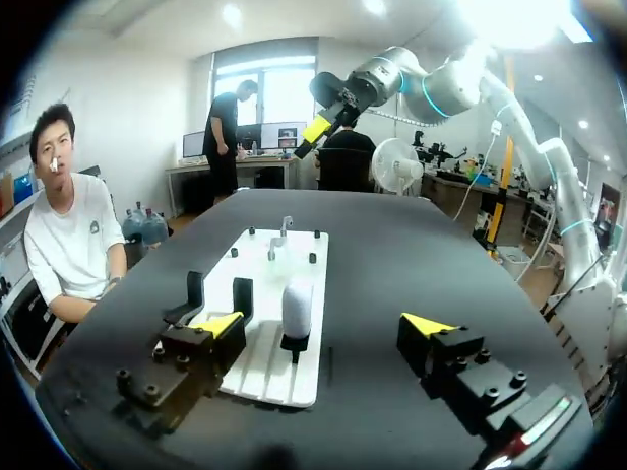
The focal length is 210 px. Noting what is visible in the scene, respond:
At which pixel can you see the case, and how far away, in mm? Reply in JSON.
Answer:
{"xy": [296, 307], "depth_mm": 149}

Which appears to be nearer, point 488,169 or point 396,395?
point 396,395

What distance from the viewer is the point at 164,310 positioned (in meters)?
0.20

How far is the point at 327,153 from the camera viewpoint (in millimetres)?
1720

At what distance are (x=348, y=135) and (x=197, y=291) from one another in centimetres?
194.5

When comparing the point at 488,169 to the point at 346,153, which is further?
the point at 488,169

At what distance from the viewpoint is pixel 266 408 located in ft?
0.39

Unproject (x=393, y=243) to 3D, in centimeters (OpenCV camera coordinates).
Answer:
(14.7, 1.5, 37.4)

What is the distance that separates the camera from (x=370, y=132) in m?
2.56

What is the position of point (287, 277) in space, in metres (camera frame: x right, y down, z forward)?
(-0.034, 0.054, 0.266)

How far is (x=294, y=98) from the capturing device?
2.50 m

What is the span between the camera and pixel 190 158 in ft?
8.02

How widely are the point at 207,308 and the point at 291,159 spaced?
211.2 centimetres

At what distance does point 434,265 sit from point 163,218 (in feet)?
6.83

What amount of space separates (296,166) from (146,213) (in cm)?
183.2

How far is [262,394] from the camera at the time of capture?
0.12 meters

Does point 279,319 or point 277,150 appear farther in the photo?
point 277,150

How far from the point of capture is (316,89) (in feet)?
1.02
